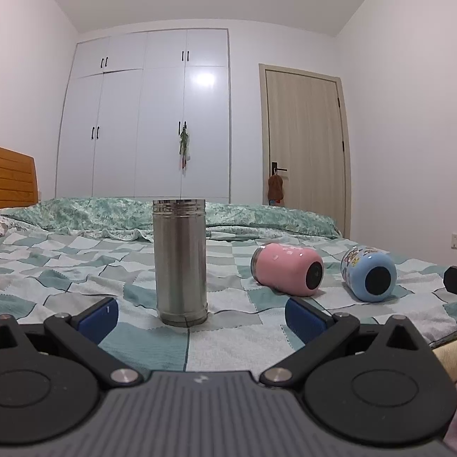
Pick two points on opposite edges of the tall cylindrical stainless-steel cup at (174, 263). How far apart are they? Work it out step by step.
Physical size ≈ 6.0 cm
Edge pixels: (154, 264), (206, 262)
Apparent size = √((206 − 154)² + (264 − 262)²) = 52 px
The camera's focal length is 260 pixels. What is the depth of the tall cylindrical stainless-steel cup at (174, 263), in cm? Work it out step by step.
Depth = focal length × physical size ÷ apparent size = 260 × 6.0 ÷ 52 = 30.0 cm
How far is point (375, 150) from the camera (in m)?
1.832
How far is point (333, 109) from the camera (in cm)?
221.7
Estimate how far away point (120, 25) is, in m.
2.143
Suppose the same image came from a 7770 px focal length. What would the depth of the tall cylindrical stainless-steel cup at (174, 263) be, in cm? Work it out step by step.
Depth = focal length × physical size ÷ apparent size = 7770 × 6.0 ÷ 52 = 896.5 cm
